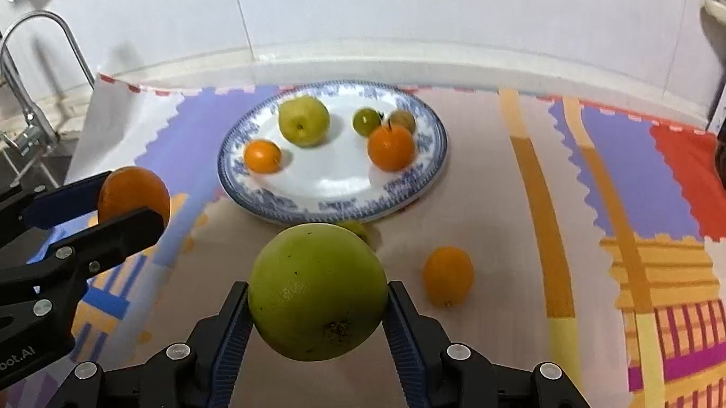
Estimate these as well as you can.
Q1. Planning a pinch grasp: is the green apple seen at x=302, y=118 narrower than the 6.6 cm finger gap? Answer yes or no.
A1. Yes.

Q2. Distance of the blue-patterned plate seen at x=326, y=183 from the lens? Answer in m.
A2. ~0.279 m.

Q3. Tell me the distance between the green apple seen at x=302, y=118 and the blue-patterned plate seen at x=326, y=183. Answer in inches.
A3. ~2.6 in.

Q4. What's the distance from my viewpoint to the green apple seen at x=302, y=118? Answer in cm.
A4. ~29.2 cm.

